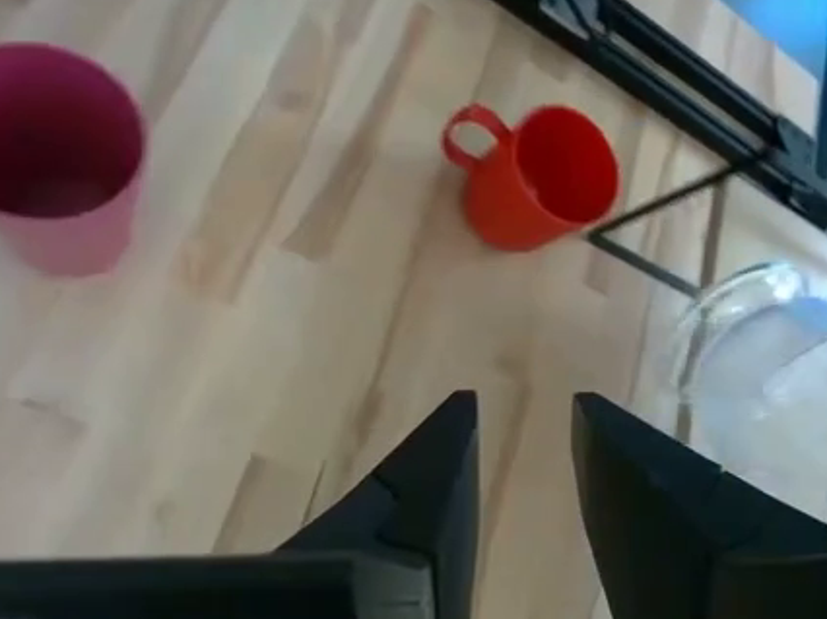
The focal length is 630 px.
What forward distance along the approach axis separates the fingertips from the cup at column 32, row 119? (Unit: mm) 212 millimeters from the fingertips.
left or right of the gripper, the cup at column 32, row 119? Left, that's it.
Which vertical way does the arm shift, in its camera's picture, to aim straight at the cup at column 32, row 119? That's a move up.
